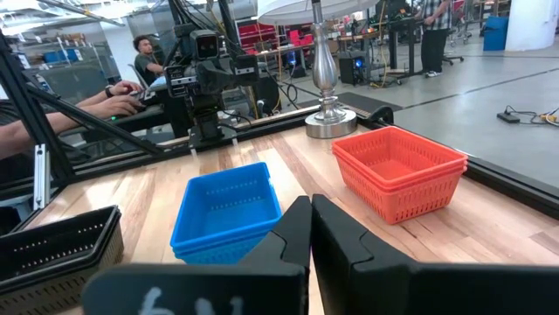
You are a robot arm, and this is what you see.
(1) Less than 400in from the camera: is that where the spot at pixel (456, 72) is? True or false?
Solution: True
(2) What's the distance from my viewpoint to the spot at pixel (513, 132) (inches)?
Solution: 92.6in
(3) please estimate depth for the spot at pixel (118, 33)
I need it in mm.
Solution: 3391mm
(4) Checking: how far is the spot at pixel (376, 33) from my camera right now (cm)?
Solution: 373.2cm
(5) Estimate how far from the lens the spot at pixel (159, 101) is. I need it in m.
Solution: 1.160m
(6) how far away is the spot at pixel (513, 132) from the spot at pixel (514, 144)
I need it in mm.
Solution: 244mm
